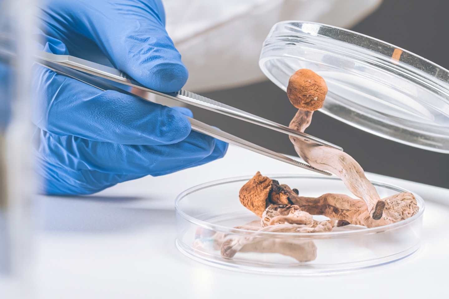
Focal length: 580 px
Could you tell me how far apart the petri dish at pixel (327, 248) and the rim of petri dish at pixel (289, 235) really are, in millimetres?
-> 14 mm.
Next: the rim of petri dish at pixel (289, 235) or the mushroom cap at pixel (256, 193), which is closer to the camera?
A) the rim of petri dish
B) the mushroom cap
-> A
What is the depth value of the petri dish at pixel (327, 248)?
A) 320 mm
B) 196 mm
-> B
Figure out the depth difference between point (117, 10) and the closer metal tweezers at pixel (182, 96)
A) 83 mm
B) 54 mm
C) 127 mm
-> B
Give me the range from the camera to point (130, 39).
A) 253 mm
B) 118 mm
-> A
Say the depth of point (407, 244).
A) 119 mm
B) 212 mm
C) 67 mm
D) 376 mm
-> B
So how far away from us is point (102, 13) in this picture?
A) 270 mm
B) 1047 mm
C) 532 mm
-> A
